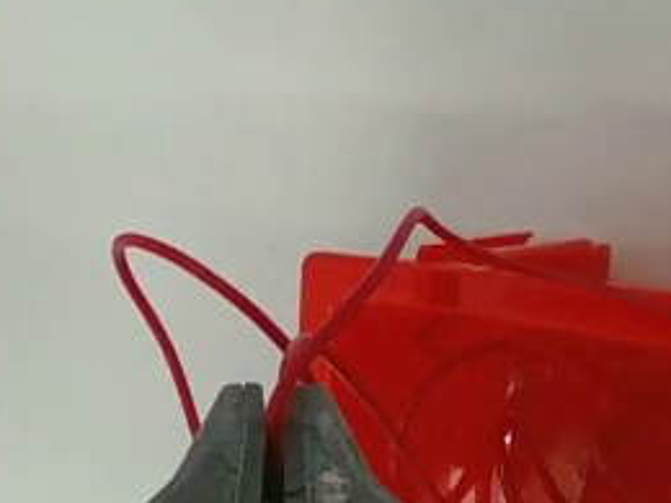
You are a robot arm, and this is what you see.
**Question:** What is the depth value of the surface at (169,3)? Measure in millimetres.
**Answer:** 355

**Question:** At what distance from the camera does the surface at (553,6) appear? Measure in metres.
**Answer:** 0.281

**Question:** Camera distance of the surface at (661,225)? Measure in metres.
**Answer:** 0.270

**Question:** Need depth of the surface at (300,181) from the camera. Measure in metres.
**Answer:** 0.331

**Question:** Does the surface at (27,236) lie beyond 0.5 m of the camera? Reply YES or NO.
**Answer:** NO

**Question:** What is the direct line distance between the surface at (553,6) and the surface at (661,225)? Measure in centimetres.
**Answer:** 6.1

